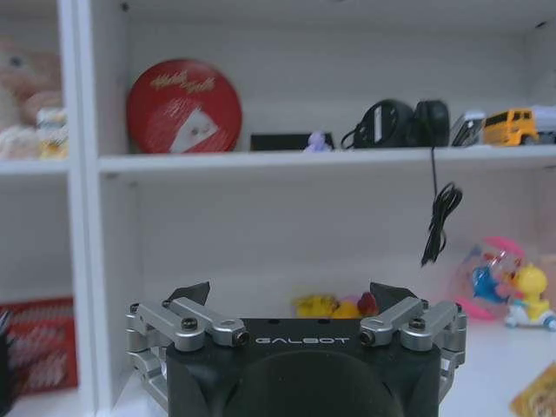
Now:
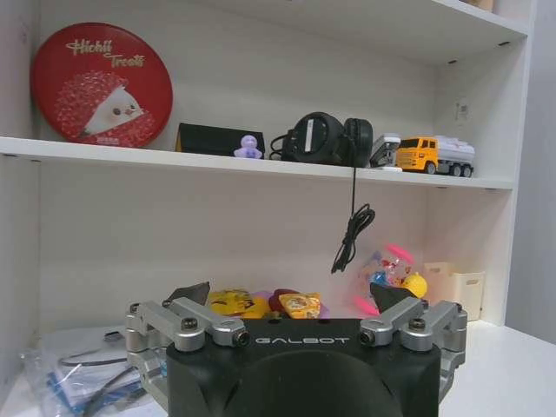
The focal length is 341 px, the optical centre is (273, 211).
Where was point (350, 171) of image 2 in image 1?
[427, 152]
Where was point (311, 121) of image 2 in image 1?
[379, 109]
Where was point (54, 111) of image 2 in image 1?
[144, 139]
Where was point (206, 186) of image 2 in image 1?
[282, 193]
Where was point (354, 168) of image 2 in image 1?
[432, 149]
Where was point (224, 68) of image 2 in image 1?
[288, 78]
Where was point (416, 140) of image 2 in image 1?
[505, 113]
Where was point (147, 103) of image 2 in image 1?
[219, 121]
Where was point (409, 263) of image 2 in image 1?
[518, 255]
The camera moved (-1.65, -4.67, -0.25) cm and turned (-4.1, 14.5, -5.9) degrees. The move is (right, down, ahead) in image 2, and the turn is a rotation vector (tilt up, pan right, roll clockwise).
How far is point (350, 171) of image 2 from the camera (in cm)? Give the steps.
Match in image 1: (427, 152)
Lens distortion: small
Without the rotation = (427, 152) rotated by (4.1, -14.5, 5.9) degrees = (339, 143)
Disparity in y = 143 - 171 = -28 px
Pixels from centre = 143 - 211 = -68 px
Depth = (focal length × move down - pixels from centre × move ahead) / disparity = (341 × (-4.67) - (-68) × (-0.25)) / (-28) = (-1592.47 - 17) / (-28) = -1609.47 / (-28) = 57.5 cm
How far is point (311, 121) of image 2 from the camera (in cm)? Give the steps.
Match in image 1: (379, 109)
Lens distortion: small
Without the rotation = (379, 109) rotated by (4.1, -14.5, 5.9) degrees = (302, 94)
Disparity in y = 94 - 121 = -27 px
Pixels from centre = 94 - 211 = -117 px
Depth = (focal length × move down - pixels from centre × move ahead) / disparity = (341 × (-4.67) - (-117) × (-0.25)) / (-27) = (-1592.47 - 29.25) / (-27) = -1621.72 / (-27) = 60.1 cm
